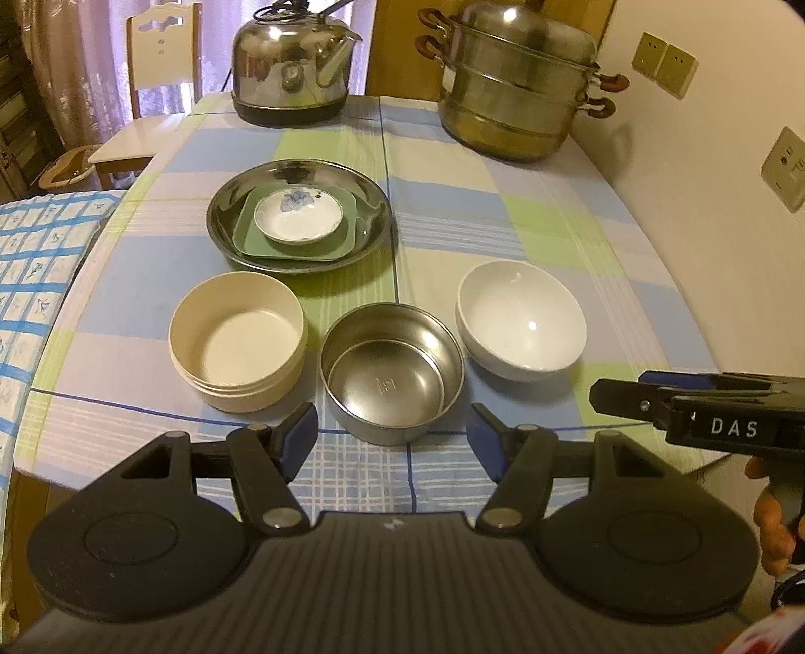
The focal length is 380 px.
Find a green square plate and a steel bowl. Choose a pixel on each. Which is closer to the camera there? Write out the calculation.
Green square plate: at (247, 237), depth ~ 39.7 cm
Steel bowl: at (390, 364), depth ~ 32.8 cm
Depths: 32.8 < 39.7
Answer: steel bowl
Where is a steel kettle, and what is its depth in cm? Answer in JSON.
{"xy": [292, 55], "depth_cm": 47.8}
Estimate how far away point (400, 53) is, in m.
0.63
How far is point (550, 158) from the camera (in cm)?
64.2
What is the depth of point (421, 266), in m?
0.41
